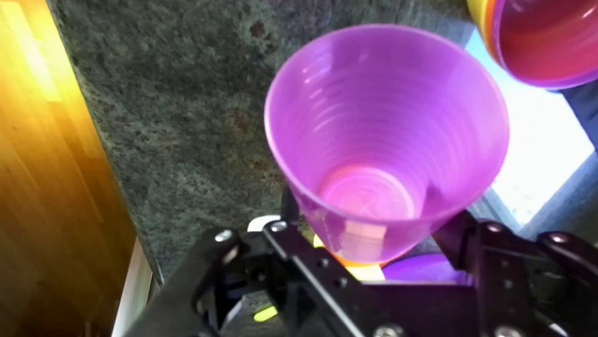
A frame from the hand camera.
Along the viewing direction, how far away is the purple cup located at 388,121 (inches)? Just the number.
6.6
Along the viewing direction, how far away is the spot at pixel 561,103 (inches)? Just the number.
12.5
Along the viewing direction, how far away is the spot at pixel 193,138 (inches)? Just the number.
11.2
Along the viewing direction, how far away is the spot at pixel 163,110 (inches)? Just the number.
10.3
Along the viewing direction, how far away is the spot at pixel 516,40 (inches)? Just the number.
9.0
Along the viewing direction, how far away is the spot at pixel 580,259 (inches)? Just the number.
4.1
